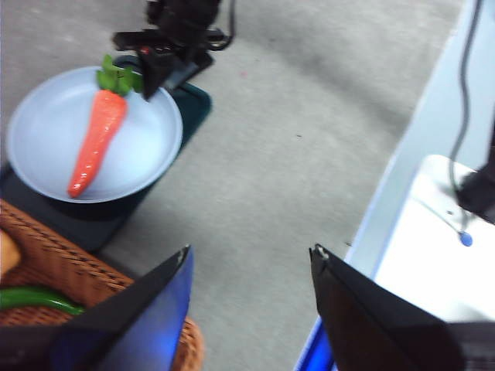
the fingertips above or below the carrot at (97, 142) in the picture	Below
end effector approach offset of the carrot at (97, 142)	303 millimetres
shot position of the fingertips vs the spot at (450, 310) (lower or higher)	Higher
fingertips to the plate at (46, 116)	442 millimetres
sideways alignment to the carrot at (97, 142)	Left 189 millimetres
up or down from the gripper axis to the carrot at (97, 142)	Down
